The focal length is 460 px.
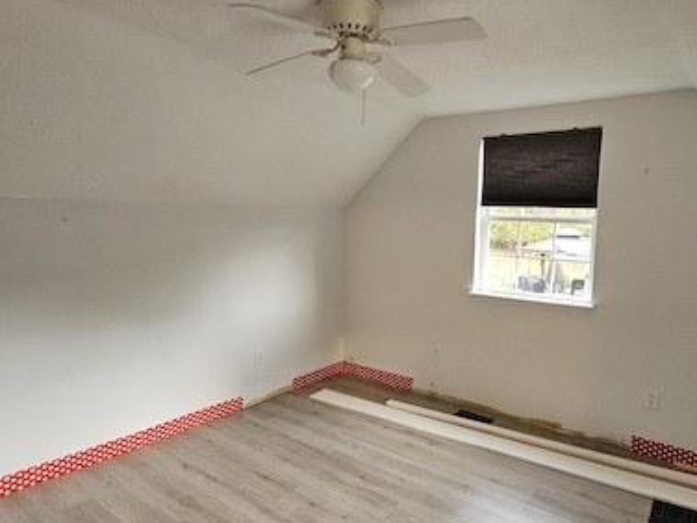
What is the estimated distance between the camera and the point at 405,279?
13.1ft

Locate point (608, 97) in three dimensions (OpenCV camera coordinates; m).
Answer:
(1.70, -1.06, 2.74)

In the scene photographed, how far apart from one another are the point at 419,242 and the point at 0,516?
3.02 metres

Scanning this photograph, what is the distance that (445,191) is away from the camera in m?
3.63

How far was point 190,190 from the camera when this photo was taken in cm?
331

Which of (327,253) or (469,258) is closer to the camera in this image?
(469,258)

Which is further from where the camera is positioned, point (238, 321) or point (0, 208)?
point (238, 321)

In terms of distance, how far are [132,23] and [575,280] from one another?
9.61 feet

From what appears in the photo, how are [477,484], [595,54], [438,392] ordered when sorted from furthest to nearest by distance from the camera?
[438,392] > [477,484] > [595,54]

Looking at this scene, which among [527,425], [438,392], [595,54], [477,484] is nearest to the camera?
[595,54]

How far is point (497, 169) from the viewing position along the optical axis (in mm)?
3345

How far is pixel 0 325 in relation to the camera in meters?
2.78

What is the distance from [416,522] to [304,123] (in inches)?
96.4

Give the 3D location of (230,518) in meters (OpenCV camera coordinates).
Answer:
(-0.56, 1.29, 2.42)

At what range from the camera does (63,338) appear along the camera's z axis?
9.80 ft

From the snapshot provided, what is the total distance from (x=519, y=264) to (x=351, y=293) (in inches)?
67.4

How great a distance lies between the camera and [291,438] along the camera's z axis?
10.7 ft

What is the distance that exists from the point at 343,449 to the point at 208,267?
5.41 feet

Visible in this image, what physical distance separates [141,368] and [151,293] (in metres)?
0.50

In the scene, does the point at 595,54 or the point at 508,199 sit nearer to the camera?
the point at 595,54

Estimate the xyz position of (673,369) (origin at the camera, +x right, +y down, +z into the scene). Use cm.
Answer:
(205, 68, 259)

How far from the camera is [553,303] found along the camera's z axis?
3.07 meters

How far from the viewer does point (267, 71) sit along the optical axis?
2.48 metres
